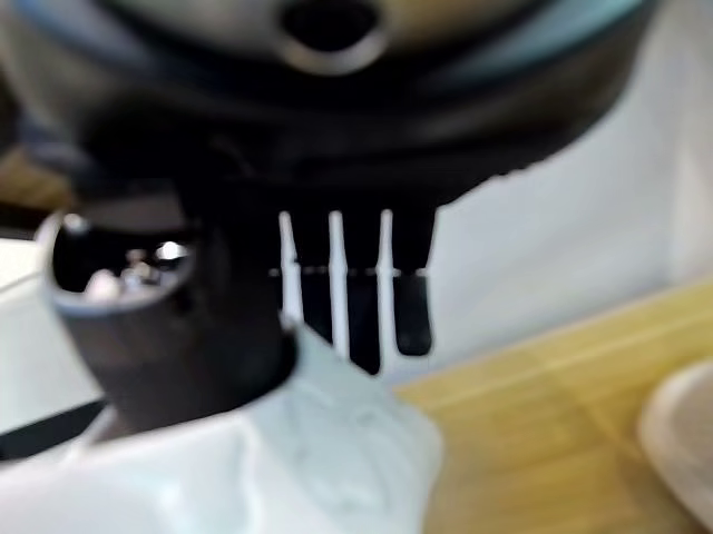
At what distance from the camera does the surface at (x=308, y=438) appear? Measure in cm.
6.9 cm

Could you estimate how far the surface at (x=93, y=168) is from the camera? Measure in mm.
54 mm

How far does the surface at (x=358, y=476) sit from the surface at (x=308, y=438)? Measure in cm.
1.3 cm

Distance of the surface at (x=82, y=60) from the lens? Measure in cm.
4.2 cm

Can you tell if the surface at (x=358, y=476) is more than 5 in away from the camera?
Nope

